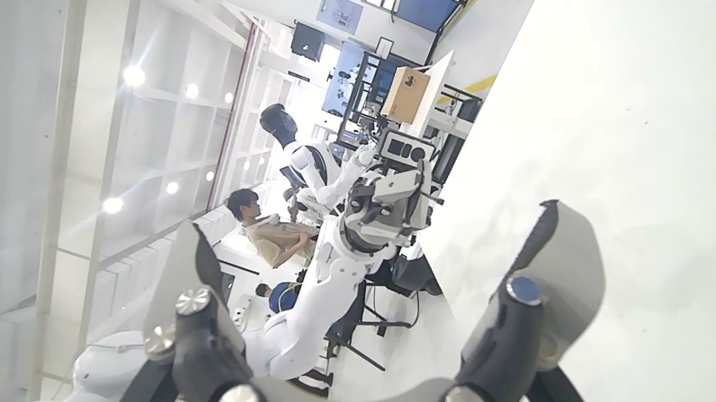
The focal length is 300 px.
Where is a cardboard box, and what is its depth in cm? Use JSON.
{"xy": [409, 82], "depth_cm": 186.7}
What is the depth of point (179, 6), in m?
3.589
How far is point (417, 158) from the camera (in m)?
0.370
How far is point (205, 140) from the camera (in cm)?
475.4
